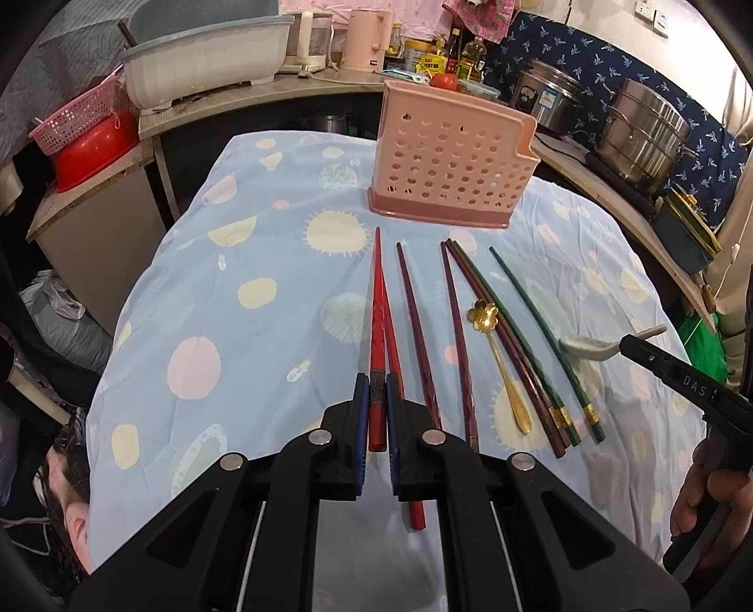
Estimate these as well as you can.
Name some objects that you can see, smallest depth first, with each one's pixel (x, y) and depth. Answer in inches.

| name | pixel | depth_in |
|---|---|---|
| dark red chopstick | [468, 402] | 7.6 |
| green chopstick | [559, 414] | 7.7 |
| green chopstick | [591, 414] | 7.7 |
| dark red chopstick | [428, 387] | 7.7 |
| gold flower spoon | [483, 316] | 9.4 |
| pink plastic basket | [443, 156] | 10.2 |
| stainless steel pot | [543, 92] | 25.6 |
| stainless steel pot | [336, 124] | 29.0 |
| red tomato | [446, 81] | 29.5 |

